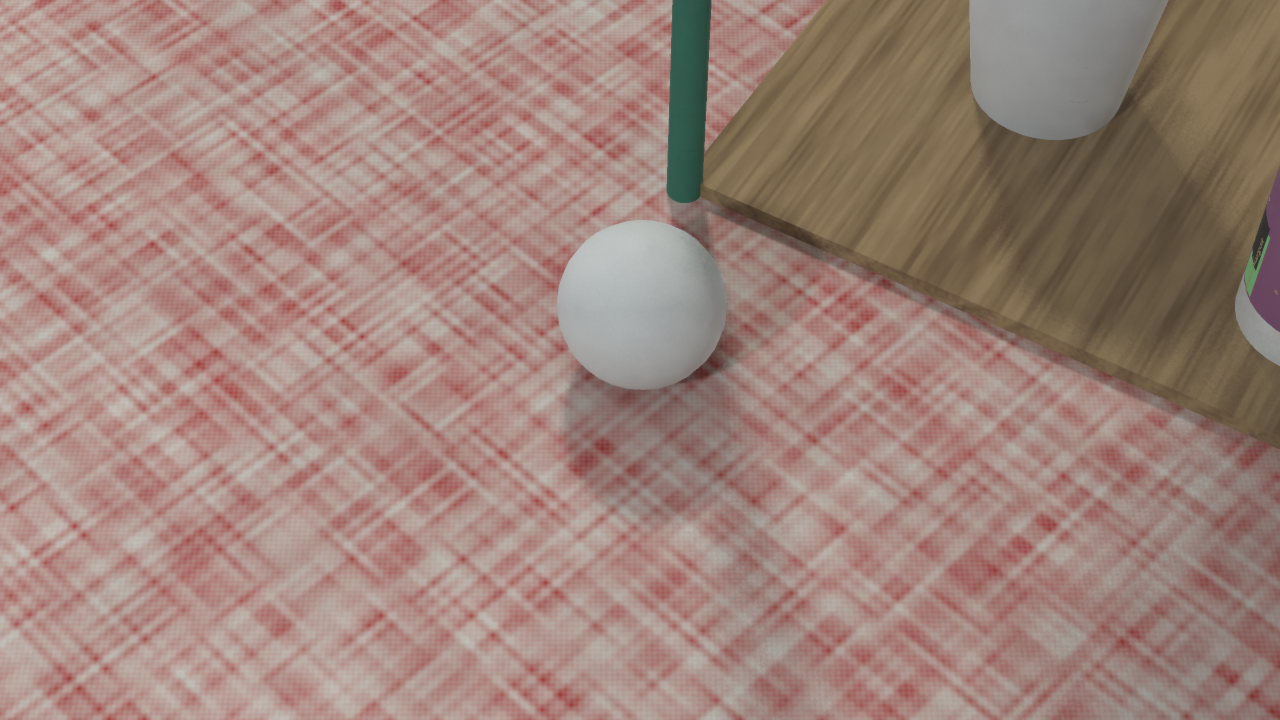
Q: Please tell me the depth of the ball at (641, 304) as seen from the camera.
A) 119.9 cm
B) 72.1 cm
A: B)
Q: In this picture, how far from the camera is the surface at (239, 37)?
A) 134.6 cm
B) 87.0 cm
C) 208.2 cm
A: B)
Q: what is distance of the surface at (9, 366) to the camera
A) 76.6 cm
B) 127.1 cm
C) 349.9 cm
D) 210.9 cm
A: A)
